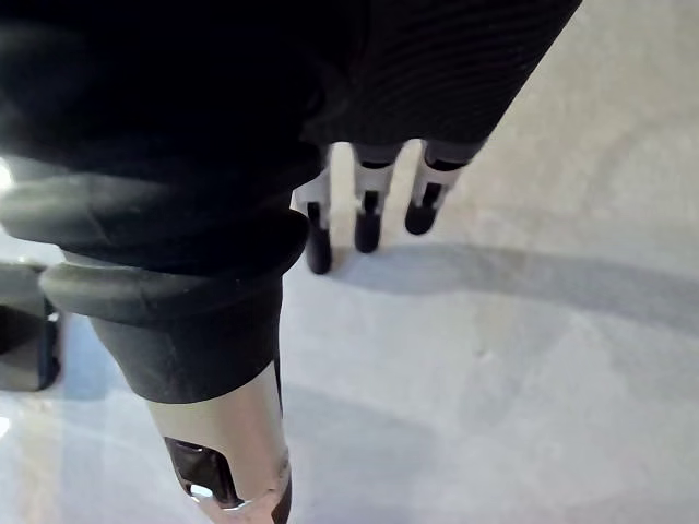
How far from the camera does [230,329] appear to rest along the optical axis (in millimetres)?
61

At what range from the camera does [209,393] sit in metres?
0.07

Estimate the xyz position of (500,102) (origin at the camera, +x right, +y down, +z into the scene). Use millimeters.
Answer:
(40, -42, 82)

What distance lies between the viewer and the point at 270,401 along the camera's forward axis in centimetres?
7.7

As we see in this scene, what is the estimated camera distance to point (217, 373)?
0.06 meters

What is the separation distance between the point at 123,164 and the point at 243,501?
0.277 feet

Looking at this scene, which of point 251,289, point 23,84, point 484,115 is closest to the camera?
point 23,84

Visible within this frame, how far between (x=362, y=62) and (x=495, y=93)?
3.7cm

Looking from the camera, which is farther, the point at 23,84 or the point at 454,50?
the point at 454,50

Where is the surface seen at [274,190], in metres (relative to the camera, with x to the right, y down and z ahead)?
(-0.011, -0.014, 0.054)

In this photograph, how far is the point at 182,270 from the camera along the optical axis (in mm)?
51

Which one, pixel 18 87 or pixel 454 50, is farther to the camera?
pixel 454 50

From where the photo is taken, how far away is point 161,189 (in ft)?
0.14

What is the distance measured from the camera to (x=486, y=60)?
0.07 m

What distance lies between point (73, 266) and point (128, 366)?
0.80 inches

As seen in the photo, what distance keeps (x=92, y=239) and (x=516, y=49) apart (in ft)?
0.27

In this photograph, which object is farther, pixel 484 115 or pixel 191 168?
pixel 484 115

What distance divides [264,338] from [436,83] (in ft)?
0.21

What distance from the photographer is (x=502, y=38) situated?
6.1 cm

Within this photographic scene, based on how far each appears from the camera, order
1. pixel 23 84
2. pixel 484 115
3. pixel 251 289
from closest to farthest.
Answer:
pixel 23 84 < pixel 251 289 < pixel 484 115

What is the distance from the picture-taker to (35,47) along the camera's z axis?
0.106ft

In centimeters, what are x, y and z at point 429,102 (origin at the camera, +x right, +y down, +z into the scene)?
(2.0, -3.9, 7.5)
